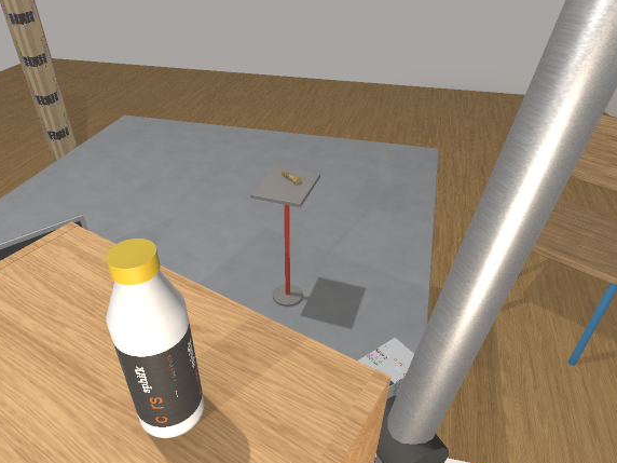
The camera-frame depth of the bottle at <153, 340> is 0.29 m.
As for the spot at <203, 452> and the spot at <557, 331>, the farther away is the spot at <557, 331>.
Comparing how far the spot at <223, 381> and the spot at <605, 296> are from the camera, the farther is the spot at <605, 296>.
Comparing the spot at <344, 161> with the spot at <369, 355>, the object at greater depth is the spot at <344, 161>.
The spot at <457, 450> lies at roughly 1.62 m from the camera.
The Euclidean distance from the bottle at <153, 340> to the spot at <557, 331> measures 2.17 m.
